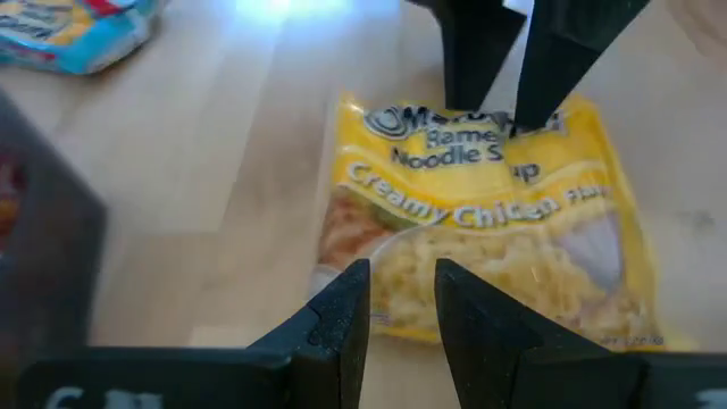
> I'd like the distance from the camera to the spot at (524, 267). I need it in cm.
12.7
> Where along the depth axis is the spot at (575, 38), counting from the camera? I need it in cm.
13.8
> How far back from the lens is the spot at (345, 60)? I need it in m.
0.253
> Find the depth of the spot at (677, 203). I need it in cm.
17.0
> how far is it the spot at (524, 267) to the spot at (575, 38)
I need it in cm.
9.0
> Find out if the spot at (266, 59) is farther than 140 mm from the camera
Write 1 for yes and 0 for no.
1
